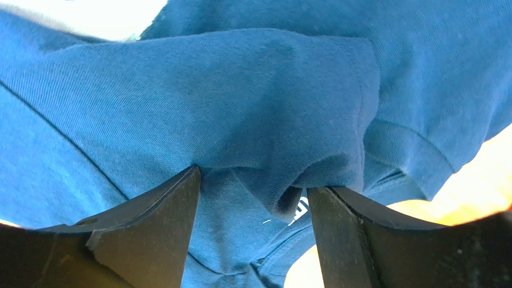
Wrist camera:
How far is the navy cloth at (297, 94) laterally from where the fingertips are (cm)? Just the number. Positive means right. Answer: +2.2
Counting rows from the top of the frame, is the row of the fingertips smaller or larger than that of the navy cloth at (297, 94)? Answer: larger
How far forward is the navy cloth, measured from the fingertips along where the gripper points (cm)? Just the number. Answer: 1.3
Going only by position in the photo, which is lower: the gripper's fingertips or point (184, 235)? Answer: point (184, 235)
